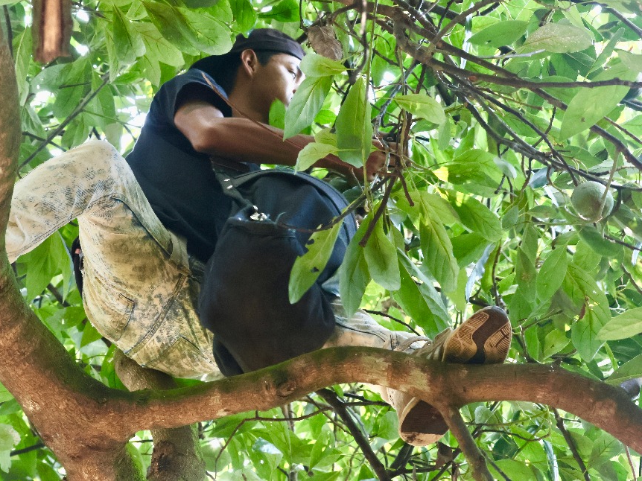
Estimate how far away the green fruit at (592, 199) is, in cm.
484.2
